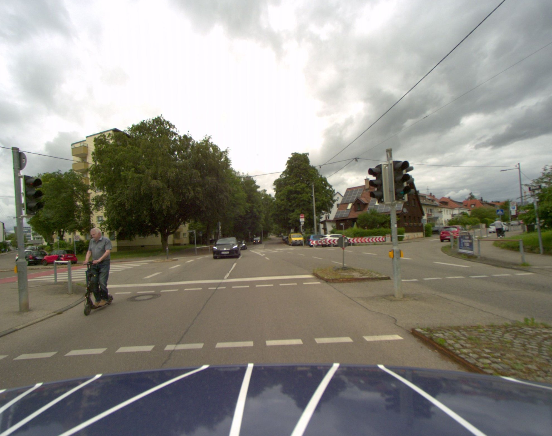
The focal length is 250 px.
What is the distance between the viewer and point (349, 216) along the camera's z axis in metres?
41.4

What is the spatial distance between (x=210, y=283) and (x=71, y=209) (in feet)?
105

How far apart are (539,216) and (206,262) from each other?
15.8 meters

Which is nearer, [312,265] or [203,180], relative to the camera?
[312,265]

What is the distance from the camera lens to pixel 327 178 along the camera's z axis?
53919 mm

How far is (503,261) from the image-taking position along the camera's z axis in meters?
11.8

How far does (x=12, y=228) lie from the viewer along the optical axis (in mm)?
4912

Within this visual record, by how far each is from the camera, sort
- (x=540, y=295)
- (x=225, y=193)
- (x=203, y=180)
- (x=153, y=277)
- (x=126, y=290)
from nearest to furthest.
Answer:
(x=540, y=295), (x=126, y=290), (x=153, y=277), (x=225, y=193), (x=203, y=180)

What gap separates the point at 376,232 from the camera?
3532 centimetres

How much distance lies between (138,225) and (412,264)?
30.7m

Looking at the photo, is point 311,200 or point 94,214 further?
point 311,200

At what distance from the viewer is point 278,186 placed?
52676mm

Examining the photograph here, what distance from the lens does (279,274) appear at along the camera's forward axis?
10.6 m

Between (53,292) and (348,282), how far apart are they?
9.56 metres

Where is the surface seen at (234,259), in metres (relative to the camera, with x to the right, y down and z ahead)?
(-3.01, 2.86, 17.37)

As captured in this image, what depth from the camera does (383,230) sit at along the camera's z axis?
3540 centimetres

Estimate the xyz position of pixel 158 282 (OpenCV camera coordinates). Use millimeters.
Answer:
(-4611, 2472, 9262)

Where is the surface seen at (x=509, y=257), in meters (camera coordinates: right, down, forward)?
(10.65, 1.86, 12.78)

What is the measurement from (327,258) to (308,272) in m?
5.77

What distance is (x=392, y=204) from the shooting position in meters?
5.82

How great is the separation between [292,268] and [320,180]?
4271 cm

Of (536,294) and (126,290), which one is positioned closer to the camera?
(536,294)

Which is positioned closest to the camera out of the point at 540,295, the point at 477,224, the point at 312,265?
the point at 540,295
